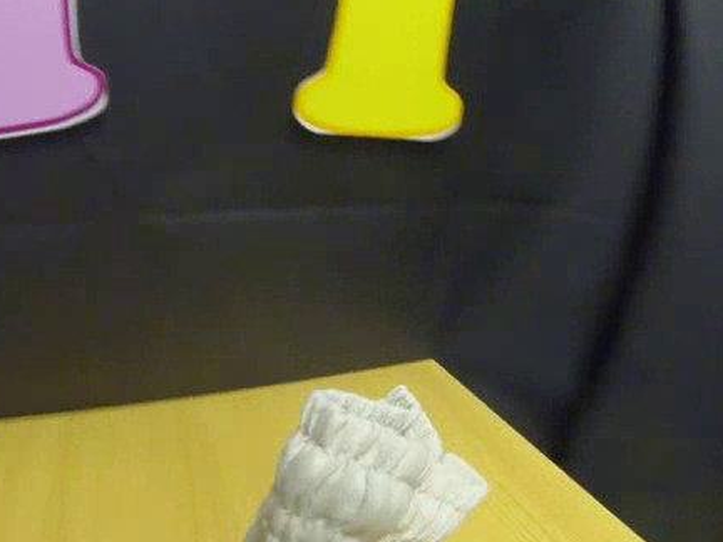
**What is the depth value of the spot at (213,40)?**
40.8 centimeters.

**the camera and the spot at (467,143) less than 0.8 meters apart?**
Yes.

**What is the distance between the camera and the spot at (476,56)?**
52.0 centimeters.

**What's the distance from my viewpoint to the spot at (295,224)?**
53.0 centimeters.

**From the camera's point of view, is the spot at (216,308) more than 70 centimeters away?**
No.

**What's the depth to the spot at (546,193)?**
66.3 centimeters.

